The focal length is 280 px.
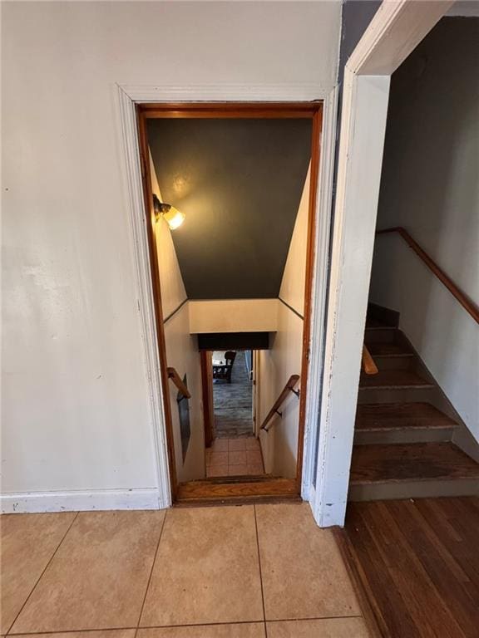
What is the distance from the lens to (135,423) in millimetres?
1506

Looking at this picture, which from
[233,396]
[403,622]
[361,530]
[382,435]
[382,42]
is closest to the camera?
[382,42]

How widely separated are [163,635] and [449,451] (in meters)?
1.87

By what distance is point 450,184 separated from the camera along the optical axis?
1.95 metres

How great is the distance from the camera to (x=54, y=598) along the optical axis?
1217 mm

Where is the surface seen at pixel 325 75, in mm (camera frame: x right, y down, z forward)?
(346, -982, 1139)

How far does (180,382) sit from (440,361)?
75.2 inches

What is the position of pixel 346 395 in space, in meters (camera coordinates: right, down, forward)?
(0.50, 0.36, 1.31)

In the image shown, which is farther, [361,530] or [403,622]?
[361,530]

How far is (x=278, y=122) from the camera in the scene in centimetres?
148

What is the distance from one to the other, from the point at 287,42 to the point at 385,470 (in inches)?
87.2

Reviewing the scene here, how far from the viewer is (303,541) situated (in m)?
1.43

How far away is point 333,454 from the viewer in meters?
1.39

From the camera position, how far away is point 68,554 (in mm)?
1394

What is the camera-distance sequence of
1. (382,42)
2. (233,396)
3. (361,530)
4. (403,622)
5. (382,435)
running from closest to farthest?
(382,42) < (403,622) < (361,530) < (382,435) < (233,396)

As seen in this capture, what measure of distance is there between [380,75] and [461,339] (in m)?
1.63

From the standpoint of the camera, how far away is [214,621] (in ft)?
3.68

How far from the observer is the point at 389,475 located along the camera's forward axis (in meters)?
1.69

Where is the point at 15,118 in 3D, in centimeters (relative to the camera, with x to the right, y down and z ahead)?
(-92, -83, 117)

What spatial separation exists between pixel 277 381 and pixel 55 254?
2.47 m

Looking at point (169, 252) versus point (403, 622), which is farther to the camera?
point (169, 252)

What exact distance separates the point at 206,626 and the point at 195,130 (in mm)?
2245
